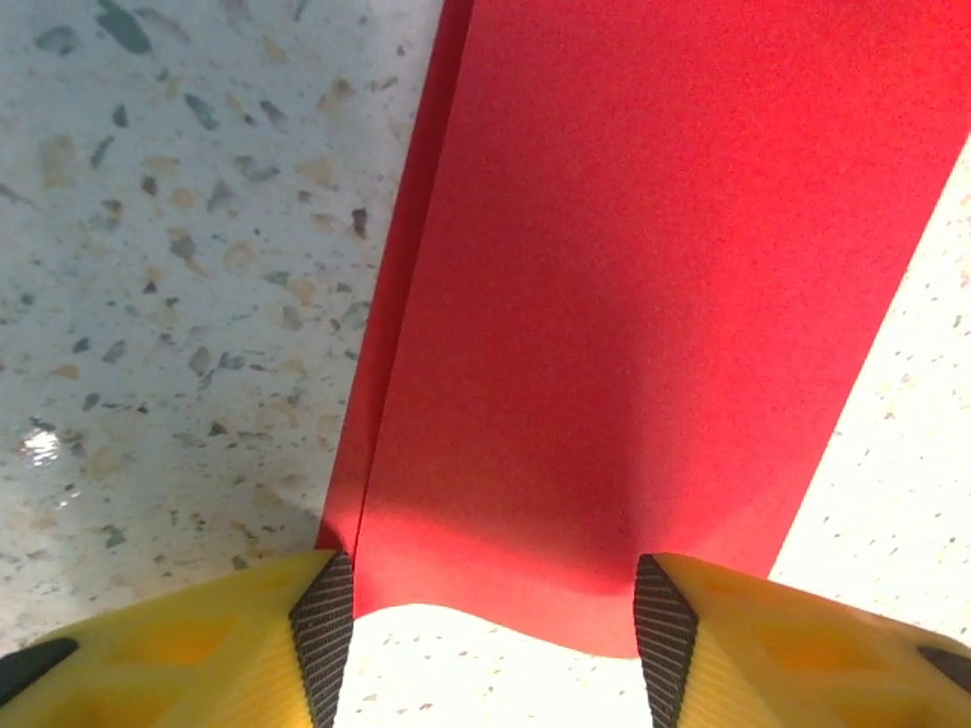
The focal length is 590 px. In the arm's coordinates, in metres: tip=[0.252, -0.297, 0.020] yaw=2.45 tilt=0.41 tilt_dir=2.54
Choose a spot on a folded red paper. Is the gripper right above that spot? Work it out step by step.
Folded red paper: pixel (607, 302)
Where the gripper would land: (472, 542)
Offset right in the picture ≈ 0.023 m
Offset up in the picture ≈ 0.040 m
Picture right, in the arm's axes = (cos(yaw), sin(yaw)) = (cos(2.45), sin(2.45)) = (-0.770, 0.638)
Picture up, in the arm's axes = (-sin(yaw), cos(yaw)) = (-0.638, -0.770)
Move = offset right × picture right + offset up × picture up = 0.023 × (-0.770, 0.638) + 0.040 × (-0.638, -0.770) = (-0.043, -0.016) m
Target = tip + move = (0.252, -0.297) + (-0.043, -0.016) = (0.209, -0.313) m
Length of the move = √((-0.043)² + (-0.016)²) = 0.046 m
Lined up (within 0.02 m)? 0.046 ≥ 0.02, so no
